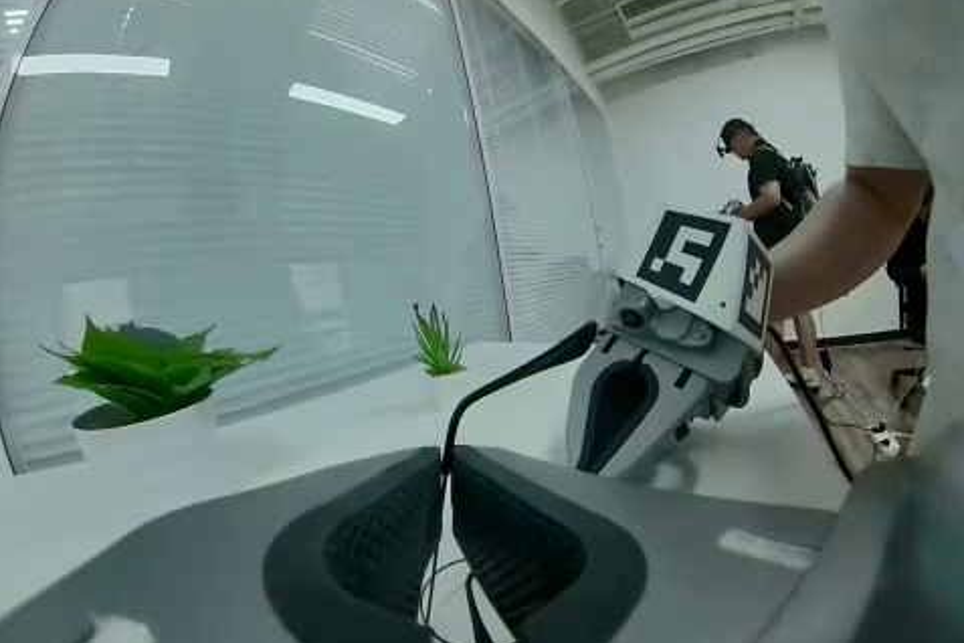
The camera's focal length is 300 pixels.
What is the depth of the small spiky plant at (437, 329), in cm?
37.0
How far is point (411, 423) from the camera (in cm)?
34.2
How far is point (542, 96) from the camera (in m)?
1.37
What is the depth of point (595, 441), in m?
0.18
